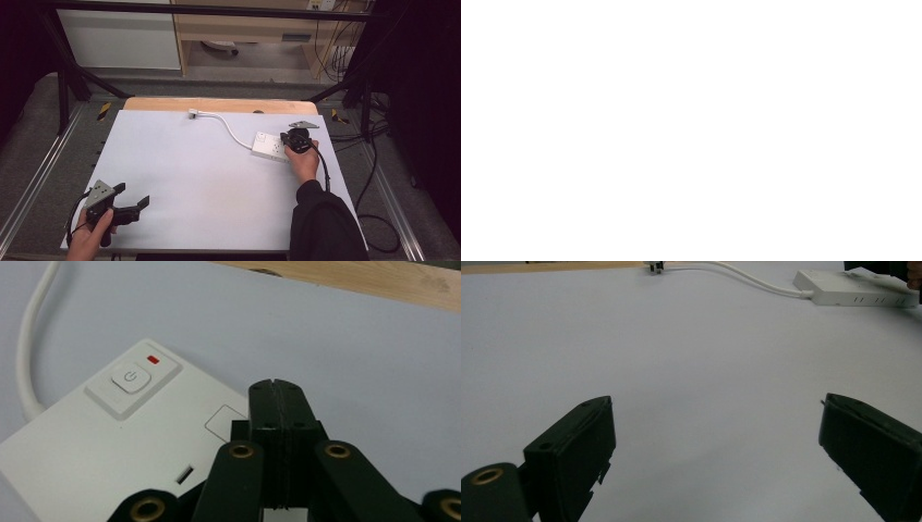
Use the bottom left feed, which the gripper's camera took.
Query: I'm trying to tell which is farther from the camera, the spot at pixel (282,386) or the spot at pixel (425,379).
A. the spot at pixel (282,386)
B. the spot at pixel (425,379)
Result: B
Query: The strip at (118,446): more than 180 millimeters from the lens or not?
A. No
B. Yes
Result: A
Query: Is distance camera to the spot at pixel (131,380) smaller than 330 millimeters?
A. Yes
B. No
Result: A
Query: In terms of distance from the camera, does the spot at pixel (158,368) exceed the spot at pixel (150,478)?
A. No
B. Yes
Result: B
